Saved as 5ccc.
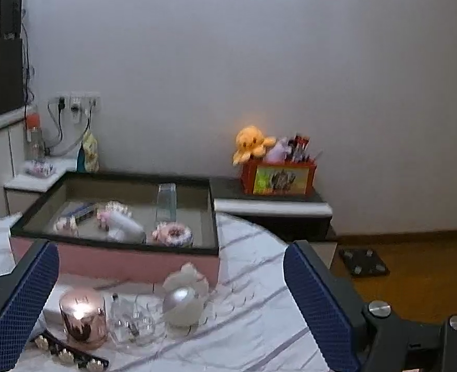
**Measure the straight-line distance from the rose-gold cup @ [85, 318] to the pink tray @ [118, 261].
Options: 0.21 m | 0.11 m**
0.11 m

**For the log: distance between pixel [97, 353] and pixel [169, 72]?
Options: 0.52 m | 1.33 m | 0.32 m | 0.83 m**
1.33 m

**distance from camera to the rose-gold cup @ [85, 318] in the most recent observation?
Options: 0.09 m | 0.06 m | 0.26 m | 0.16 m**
0.26 m

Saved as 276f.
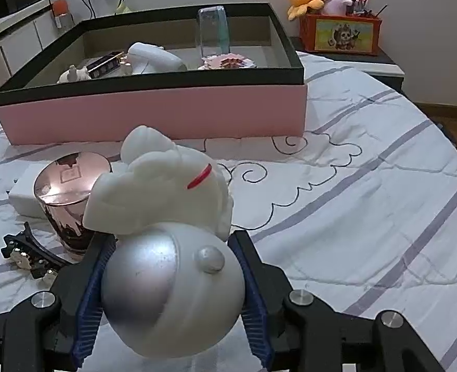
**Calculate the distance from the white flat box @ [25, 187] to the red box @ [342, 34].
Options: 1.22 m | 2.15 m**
1.22 m

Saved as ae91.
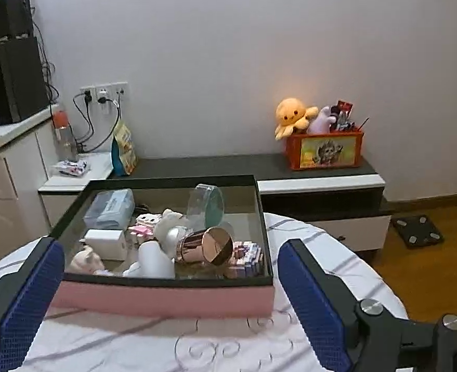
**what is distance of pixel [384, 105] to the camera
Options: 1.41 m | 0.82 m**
1.41 m

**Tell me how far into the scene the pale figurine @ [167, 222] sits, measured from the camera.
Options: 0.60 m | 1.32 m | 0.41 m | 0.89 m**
0.41 m

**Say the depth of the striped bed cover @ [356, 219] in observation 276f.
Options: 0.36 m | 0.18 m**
0.18 m

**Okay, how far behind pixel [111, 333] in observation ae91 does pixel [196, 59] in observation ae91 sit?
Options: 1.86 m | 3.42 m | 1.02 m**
1.02 m

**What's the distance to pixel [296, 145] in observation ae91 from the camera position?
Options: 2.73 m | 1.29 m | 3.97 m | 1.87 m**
1.29 m

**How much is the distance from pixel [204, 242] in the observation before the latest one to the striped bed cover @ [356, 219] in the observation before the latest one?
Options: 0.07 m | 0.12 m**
0.12 m

